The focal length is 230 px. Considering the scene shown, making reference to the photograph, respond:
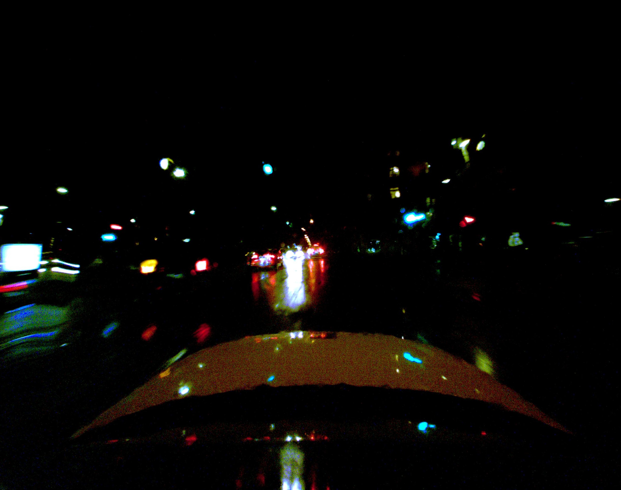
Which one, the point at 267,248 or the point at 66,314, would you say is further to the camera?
the point at 267,248

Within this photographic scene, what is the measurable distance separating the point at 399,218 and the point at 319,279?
3241cm

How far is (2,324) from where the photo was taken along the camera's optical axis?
4643 millimetres

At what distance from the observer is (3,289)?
472 centimetres

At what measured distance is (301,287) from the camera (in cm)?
798

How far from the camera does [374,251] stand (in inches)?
1573

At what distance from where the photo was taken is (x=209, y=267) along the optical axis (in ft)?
23.7

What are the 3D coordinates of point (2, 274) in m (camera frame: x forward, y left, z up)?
(4.86, 6.53, -0.63)

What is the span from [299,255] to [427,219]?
2103cm

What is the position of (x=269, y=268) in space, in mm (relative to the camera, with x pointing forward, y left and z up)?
(16370, 3176, -1714)

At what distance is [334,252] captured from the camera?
52.0m

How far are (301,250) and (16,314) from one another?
3240 centimetres

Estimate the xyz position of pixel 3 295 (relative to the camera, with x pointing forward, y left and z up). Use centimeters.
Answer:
(470, 631, -103)

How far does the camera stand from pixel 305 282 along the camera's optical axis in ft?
29.0

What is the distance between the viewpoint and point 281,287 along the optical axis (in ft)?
26.5

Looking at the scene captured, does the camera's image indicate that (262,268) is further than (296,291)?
Yes

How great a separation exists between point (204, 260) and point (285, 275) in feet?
13.8

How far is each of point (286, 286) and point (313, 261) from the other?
80.6 ft

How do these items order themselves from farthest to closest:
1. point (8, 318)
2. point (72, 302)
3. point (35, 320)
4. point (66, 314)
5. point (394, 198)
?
point (394, 198) → point (72, 302) → point (66, 314) → point (35, 320) → point (8, 318)

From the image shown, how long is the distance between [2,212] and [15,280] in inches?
490

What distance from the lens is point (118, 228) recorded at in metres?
12.6

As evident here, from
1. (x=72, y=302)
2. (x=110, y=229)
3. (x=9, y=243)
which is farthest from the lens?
(x=9, y=243)

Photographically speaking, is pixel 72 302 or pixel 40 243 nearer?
pixel 72 302
